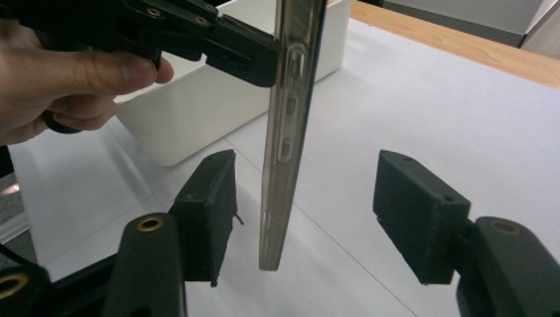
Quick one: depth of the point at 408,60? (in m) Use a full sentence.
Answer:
The point at 408,60 is at a depth of 0.374 metres.
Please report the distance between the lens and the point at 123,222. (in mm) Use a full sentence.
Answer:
From the lens, the point at 123,222 is about 263 millimetres away.
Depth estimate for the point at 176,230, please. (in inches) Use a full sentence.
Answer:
The depth of the point at 176,230 is 2.6 inches.
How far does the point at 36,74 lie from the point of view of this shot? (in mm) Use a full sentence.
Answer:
The distance between the lens and the point at 36,74 is 126 millimetres.
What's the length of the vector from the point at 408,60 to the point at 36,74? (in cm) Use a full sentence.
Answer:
The distance of the point at 408,60 from the point at 36,74 is about 38.2 centimetres.
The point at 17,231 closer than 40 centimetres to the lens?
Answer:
no
